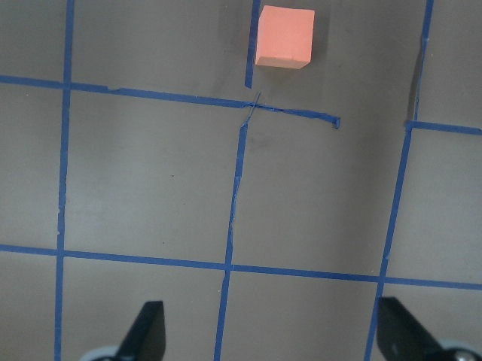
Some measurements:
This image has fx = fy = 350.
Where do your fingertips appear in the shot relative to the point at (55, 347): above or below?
above
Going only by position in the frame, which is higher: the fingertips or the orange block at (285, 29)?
the orange block at (285, 29)
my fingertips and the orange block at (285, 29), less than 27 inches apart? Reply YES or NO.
YES
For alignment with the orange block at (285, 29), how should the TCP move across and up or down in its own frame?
1.4 inches right, 8.3 inches up
